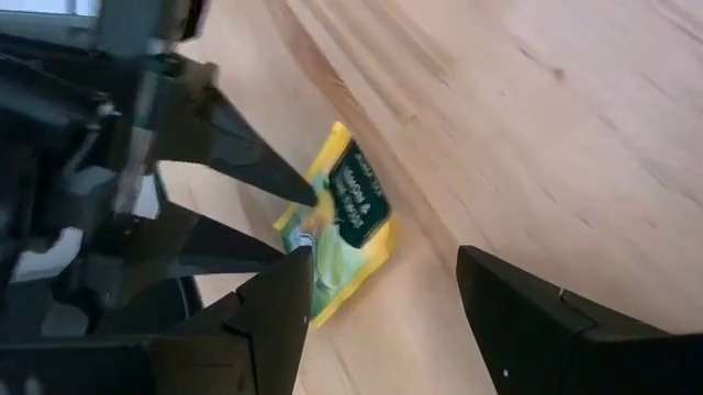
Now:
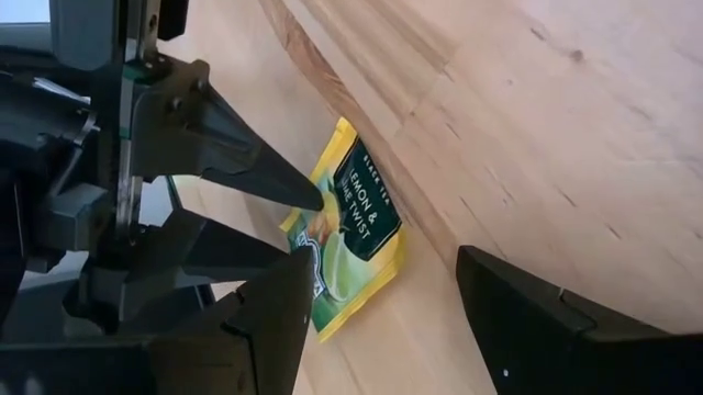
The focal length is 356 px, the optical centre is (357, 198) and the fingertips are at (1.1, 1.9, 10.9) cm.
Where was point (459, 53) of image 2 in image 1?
[458, 66]
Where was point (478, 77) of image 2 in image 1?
[474, 88]
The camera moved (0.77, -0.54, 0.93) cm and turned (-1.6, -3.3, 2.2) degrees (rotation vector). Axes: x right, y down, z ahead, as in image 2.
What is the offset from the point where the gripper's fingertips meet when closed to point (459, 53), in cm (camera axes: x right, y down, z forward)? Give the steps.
In image 1: (458, 66)
Lens distortion: small
Without the rotation = (458, 66) rotated by (1.6, 3.3, -2.2) degrees = (476, 48)
Disparity in x = 476 − 459 = 17 px
Pixels from centre = 476 − 357 = 119 px
Depth = (focal length × move right − pixels from centre × move ahead) / disparity = (356 × 0.77 − 119 × 0.93) / 17 = (274.12 − 110.67) / 17 = 163.45 / 17 = 9.6 cm
Right of the camera = (x − centre x) × depth / focal length = (459 − 357) × 9.6 / 356 = 2.8 cm
Down from the camera = (y − centre y) × depth / focal length = (53 − 198) × 9.6 / 356 = -3.9 cm
Offset = (right, down, depth) − fingertips = (2.8, -3.9, 9.6) − (1.1, 1.9, 10.9) = (1.7, -5.8, -1.3) cm
Would closing now pinch that exact spot? no
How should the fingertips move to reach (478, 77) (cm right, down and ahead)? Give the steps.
In image 1: (474, 88)
Lens distortion: small
Without the rotation = (474, 88) rotated by (1.6, 3.3, -2.2) degrees = (494, 70)
Disparity in x = 494 − 478 = 16 px
Pixels from centre = 494 − 357 = 137 px
Depth = (focal length × move right − pixels from centre × move ahead) / disparity = (356 × 0.77 − 137 × 0.93) / 16 = (274.12 − 127.41) / 16 = 146.71 / 16 = 9.2 cm
Right of the camera = (x − centre x) × depth / focal length = (478 − 357) × 9.2 / 356 = 3.1 cm
Down from the camera = (y − centre y) × depth / focal length = (77 − 198) × 9.2 / 356 = -3.1 cm
Offset = (right, down, depth) − fingertips = (3.1, -3.1, 9.2) − (1.1, 1.9, 10.9) = (2.0, -5.0, -1.7) cm
Would closing now pinch that exact spot? no
